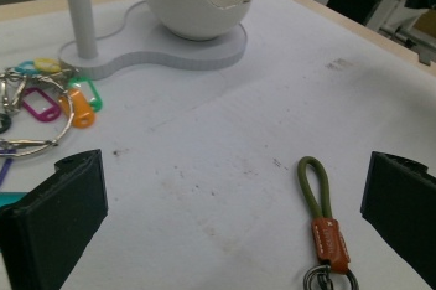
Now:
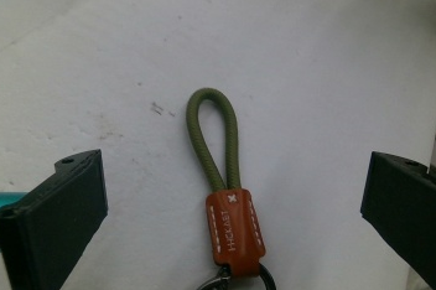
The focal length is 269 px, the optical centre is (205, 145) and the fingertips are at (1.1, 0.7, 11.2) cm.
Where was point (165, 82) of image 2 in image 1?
[281, 148]
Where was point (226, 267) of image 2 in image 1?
[326, 262]
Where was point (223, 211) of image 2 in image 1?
[324, 229]
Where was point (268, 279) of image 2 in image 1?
[352, 278]
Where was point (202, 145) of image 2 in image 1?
[308, 188]
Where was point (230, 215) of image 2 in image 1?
[328, 232]
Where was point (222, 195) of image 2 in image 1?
[322, 220]
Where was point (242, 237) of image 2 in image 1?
[336, 247]
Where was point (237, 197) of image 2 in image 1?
[332, 223]
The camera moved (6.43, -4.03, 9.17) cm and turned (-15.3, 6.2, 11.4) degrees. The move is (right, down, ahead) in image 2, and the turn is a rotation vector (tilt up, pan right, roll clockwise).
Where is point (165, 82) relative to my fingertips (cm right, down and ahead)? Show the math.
Match in image 1: (281, 148)
Lens distortion: small
Without the rotation = (281, 148) rotated by (15.3, -6.2, -11.4) degrees = (245, 63)
Shift in x = 245 - 165 = 80 px
Pixels from centre = 245 - 205 = 40 px
Depth = (focal length * move right - pixels from centre * move ahead) / shift = (269 * 6.43 - 40 * 9.17) / 80 = (1729.67 - 366.8) / 80 = 1362.87 / 80 = 17.0 cm
Right of the camera = (x - centre x) * depth / focal length = (165 - 205) * 17.0 / 269 = -2.5 cm
Down from the camera = (y - centre y) * depth / focal length = (82 - 145) * 17.0 / 269 = -4.0 cm
Offset = (right, down, depth) - fingertips = (-2.5, -4.0, 17.0) - (1.1, 0.7, 11.2) = (-3.6, -4.7, 5.8) cm
Is that point where the fingertips would close? no
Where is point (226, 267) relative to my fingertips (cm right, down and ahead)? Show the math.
Match in image 1: (326, 262)
Lens distortion: small
Without the rotation = (326, 262) rotated by (15.3, -6.2, -11.4) degrees = (298, 161)
Shift in y = 161 - 267 = -106 px
Pixels from centre = 161 - 145 = 16 px
Depth = (focal length * move down - pixels from centre * move ahead) / shift = (269 * (-4.03) - 16 * 9.17) / (-106) = (-1084.07 - 146.72) / (-106) = -1230.79 / (-106) = 11.6 cm
Right of the camera = (x - centre x) * depth / focal length = (226 - 205) * 11.6 / 269 = 0.9 cm
Down from the camera = (y - centre y) * depth / focal length = (267 - 145) * 11.6 / 269 = 5.3 cm
Offset = (right, down, depth) - fingertips = (0.9, 5.3, 11.6) - (1.1, 0.7, 11.2) = (-0.2, 4.6, 0.4) cm
Is that point where the fingertips would close? no
